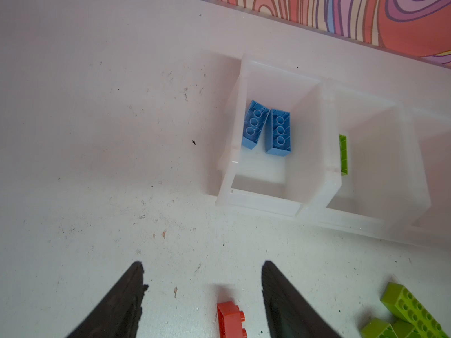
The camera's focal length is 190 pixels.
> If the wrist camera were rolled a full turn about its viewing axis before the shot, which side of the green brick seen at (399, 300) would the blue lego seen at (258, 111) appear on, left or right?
left
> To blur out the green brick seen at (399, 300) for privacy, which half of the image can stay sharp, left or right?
left
